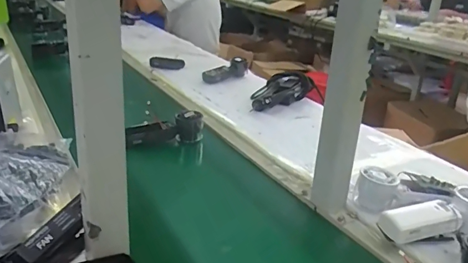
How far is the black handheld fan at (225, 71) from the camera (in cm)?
126.8
